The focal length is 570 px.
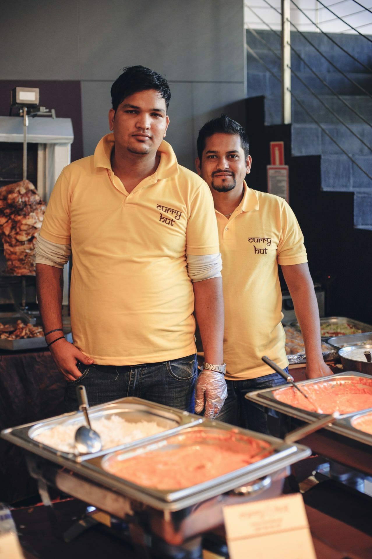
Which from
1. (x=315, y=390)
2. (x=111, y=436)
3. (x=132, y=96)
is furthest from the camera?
(x=132, y=96)

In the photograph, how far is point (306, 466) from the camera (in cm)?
146

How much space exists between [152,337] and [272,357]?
0.51 m

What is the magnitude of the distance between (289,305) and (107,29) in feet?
7.43

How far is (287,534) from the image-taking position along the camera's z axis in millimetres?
935

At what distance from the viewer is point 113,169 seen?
195 centimetres

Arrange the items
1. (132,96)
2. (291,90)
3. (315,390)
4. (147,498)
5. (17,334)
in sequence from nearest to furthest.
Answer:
(147,498) < (315,390) < (132,96) < (17,334) < (291,90)

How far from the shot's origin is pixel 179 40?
4.10 meters

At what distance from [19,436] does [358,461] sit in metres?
0.69

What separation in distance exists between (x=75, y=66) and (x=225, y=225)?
7.70ft

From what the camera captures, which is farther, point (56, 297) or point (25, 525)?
point (56, 297)

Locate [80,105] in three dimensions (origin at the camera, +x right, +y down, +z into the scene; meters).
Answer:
(-0.72, -1.19, 3.93)

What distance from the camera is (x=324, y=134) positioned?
413 centimetres

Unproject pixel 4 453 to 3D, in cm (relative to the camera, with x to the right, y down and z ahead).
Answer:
(-86, 83, 273)

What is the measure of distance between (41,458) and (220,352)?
0.93m

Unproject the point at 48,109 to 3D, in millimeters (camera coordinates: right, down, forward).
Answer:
(-883, -1091, 3676)

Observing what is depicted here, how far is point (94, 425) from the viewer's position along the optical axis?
3.97 ft

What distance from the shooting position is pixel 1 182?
122 inches

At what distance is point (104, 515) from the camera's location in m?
1.07

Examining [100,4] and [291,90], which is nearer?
[100,4]

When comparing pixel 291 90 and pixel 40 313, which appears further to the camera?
pixel 291 90

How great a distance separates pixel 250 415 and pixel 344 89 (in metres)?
4.08

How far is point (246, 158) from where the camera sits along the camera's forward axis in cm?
224
